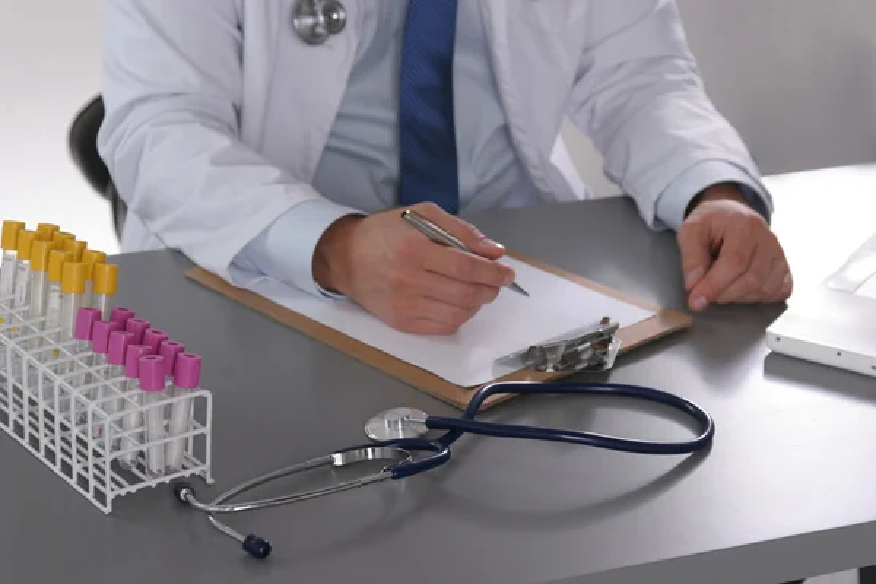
The stethoscope located at [437, 451] sits 4.3 ft from the camera.
Seen from the camera, the shirt cuff located at [292, 246] lies at a depth of 5.2 ft.
The camera sees the wooden clipboard located at [422, 375] at a depth of 4.7 ft.
Measured point to point, the wooden clipboard located at [422, 375] and the stethoscope located at [437, 451] are 0.4 ft apart.
The z-distance from the camera to the test tube located at [137, 399] is 4.1 ft.
